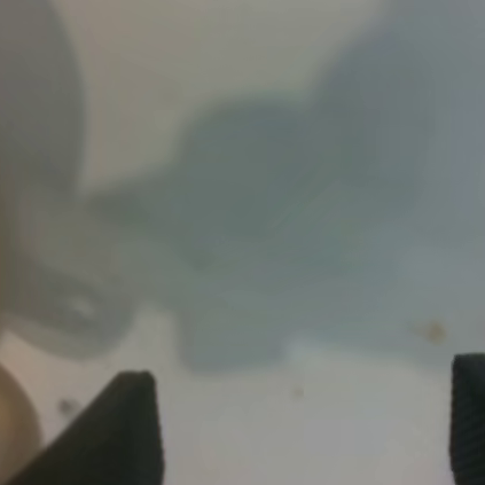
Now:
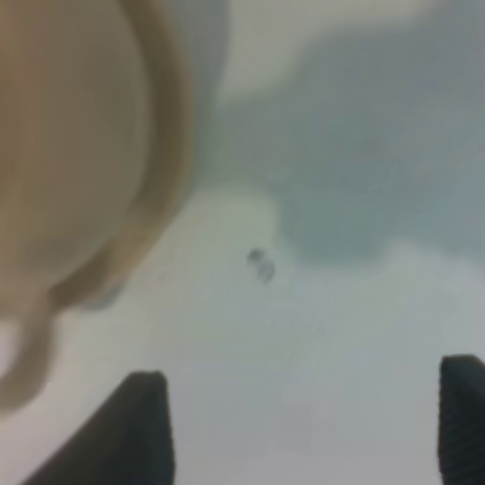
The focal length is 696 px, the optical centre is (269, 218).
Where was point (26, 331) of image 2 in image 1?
out of view
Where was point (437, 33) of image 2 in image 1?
[270, 151]
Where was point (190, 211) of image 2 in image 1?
[2, 352]
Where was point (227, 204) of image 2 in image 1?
[46, 341]
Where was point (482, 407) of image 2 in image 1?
on the gripper
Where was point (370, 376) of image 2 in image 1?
out of view
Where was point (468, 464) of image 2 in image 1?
on the gripper
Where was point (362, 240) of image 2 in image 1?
[203, 371]
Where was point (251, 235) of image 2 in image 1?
[76, 374]
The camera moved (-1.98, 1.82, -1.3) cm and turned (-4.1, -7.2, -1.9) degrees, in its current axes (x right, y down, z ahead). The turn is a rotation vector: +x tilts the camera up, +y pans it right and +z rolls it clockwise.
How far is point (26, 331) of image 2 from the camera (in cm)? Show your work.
Same point in image 1: out of view, so can't triangulate
Estimated depth ≈ 18.2 cm
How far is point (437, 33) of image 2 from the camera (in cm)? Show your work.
Same point in image 1: (270, 151)
Lens distortion: small
Corrected for the turn = (270, 151) rotated by (4.1, 7.2, 1.9) degrees = (362, 101)
Disparity in x = 362 - 437 = -75 px
Pixels from centre = 362 - 269 = 93 px
Depth = (focal length · move right - pixels from centre · move ahead) / disparity = (696 · (-1.98) - 93 · (-1.3)) / (-75) = (-1378.08 - (-120.9)) / (-75) = -1257.18 / (-75) = 16.8 cm
